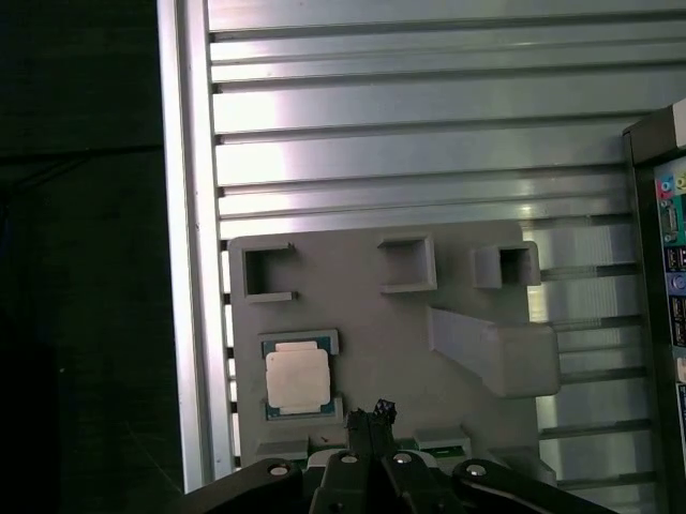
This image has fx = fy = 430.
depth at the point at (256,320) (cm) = 31
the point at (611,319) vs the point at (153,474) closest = point at (611,319)
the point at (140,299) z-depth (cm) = 114
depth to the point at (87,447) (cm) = 111
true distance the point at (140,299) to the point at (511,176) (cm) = 106
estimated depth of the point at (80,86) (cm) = 116
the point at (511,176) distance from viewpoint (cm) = 33
